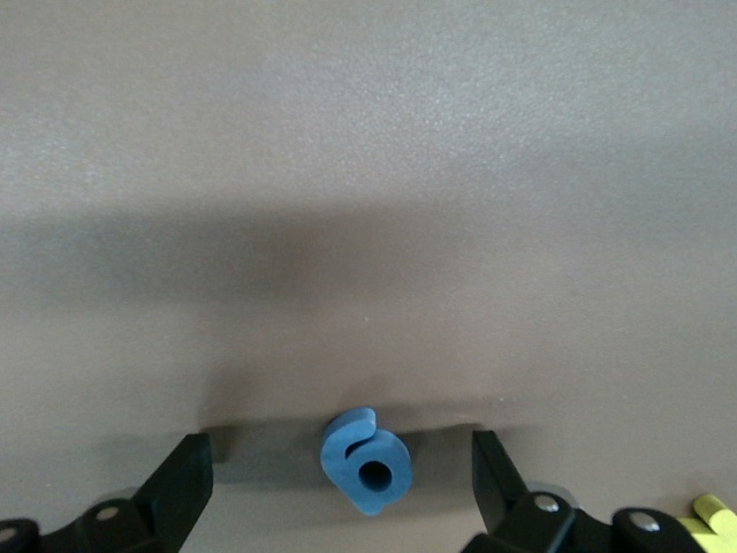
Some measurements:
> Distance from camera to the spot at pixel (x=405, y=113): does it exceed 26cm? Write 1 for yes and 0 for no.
0
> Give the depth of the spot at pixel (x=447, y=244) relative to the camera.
about 13.2cm
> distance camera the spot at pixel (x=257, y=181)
about 12.8cm
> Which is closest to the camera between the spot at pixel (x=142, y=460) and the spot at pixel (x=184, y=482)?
the spot at pixel (x=184, y=482)
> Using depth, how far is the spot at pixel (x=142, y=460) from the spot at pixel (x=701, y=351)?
about 18.7cm
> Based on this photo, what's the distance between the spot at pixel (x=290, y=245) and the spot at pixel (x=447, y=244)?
about 4.6cm
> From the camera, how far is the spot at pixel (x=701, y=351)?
about 14.2cm
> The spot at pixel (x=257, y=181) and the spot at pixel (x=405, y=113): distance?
about 4.6cm
